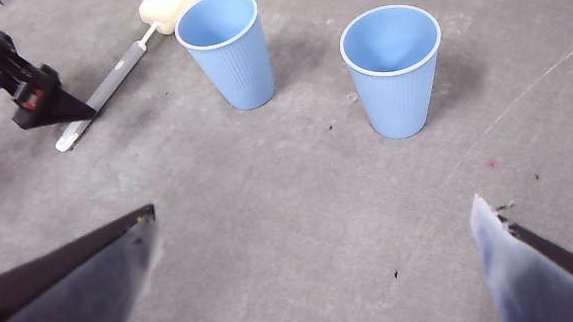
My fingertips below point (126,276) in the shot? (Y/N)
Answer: N
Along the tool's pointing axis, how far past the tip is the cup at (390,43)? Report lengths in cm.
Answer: about 30.5 centimetres
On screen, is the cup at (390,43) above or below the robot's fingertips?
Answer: above
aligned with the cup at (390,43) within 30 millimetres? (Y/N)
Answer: N
